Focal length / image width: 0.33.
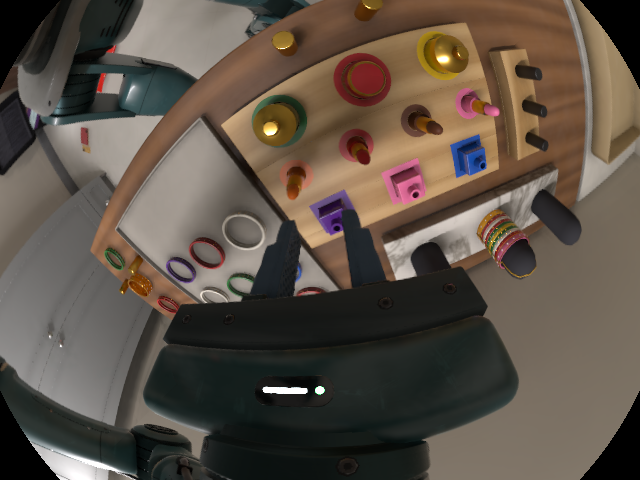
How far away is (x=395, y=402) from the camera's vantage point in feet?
0.109

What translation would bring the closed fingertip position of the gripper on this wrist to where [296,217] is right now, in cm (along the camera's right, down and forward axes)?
(-3.0, -1.9, 11.5)

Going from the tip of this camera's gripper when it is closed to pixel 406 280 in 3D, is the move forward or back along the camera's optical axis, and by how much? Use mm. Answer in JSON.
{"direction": "back", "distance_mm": 90}

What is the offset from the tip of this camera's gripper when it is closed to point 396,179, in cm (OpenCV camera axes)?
(8.6, -5.9, 7.0)

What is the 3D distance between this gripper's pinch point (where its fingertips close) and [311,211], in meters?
0.113

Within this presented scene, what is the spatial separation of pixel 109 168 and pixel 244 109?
159.8 cm

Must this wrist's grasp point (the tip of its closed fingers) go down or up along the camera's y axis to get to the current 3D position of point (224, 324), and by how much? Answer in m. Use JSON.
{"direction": "down", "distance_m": 0.038}

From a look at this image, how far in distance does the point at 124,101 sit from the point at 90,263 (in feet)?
3.725

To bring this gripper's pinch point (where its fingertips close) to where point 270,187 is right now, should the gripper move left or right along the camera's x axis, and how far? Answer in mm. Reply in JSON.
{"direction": "left", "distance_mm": 58}

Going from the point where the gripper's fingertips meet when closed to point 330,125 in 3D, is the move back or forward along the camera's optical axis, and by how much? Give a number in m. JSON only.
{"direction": "forward", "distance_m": 0.043}

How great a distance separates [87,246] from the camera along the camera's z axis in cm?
70.1

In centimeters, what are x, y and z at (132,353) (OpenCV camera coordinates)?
(-105.7, 64.0, 74.5)

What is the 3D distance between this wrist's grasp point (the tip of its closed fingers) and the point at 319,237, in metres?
0.136

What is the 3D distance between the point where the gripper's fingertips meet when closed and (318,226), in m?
0.125

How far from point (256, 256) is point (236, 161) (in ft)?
0.536

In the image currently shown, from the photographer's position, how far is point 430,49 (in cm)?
12.5

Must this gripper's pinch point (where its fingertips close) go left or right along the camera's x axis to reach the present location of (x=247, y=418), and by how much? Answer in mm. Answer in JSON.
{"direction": "left", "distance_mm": 17}

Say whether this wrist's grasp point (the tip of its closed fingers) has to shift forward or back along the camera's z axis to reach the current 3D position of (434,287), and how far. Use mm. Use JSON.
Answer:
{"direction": "back", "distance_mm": 95}

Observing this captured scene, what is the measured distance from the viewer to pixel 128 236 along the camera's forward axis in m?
0.307

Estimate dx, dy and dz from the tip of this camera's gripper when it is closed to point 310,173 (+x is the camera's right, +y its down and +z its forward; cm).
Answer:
(-1.1, -6.5, 7.7)
